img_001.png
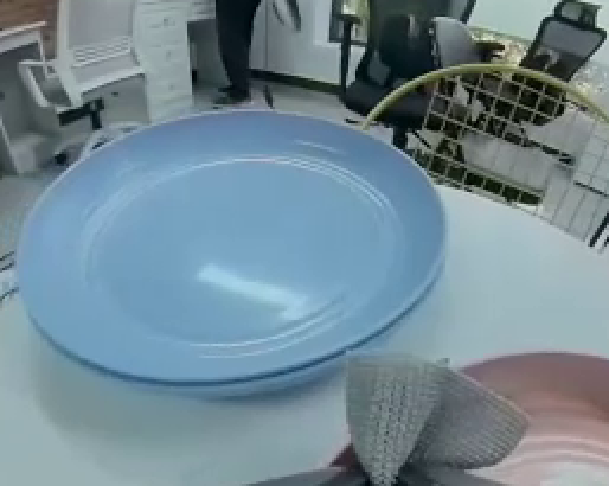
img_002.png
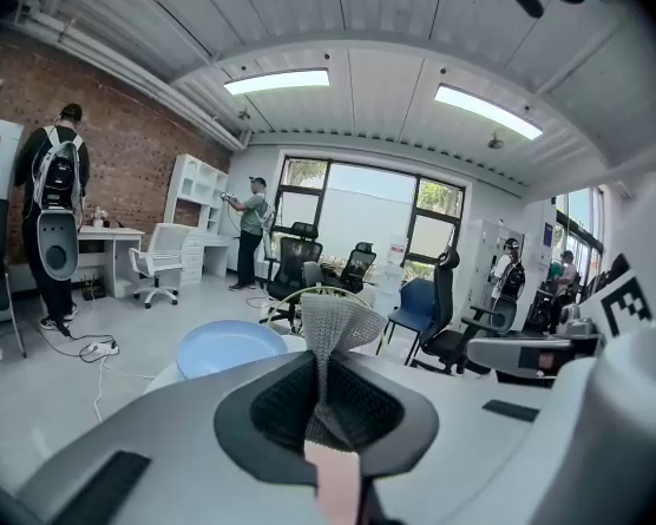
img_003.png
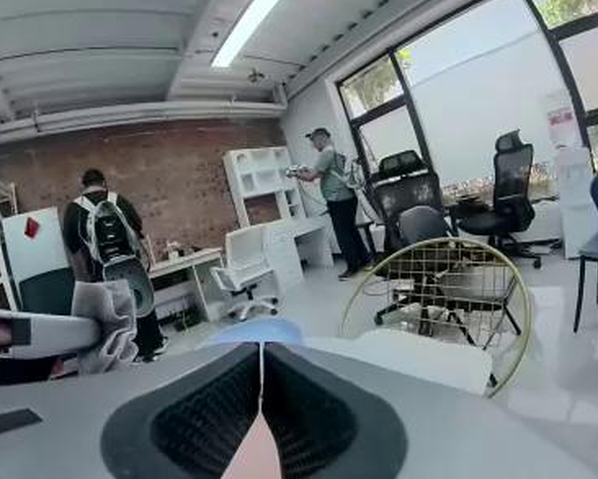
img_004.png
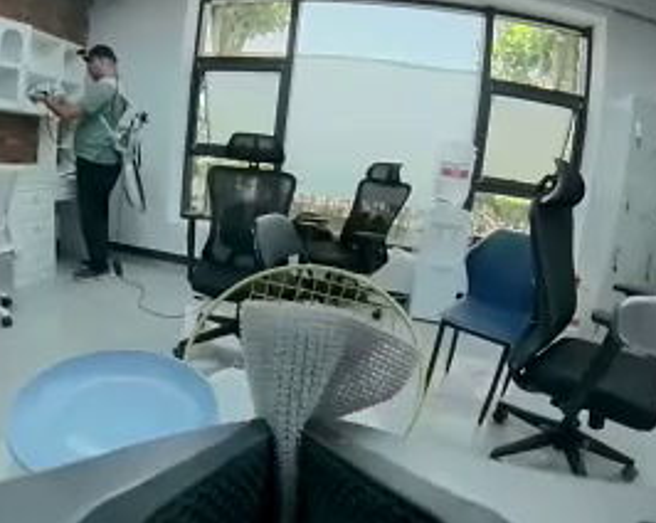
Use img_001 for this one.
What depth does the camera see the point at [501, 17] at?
84.9 in

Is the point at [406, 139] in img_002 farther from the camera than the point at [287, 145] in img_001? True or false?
True

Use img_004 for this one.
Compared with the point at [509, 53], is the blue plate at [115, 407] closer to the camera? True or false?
True

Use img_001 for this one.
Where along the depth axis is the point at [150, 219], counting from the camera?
9.7 in

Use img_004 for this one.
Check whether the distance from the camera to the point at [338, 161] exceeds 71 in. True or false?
True

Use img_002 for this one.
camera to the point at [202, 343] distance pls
13.9 in

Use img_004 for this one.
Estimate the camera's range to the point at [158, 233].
125.2 in

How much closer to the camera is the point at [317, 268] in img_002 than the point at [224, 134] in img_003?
65.8 in

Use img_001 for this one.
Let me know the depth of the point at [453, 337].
7.2 in

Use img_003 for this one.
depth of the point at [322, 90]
124.0 in

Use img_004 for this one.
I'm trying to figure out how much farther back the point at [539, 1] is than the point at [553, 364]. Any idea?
44.1 in

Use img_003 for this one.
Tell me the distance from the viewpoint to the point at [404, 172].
75.9 in

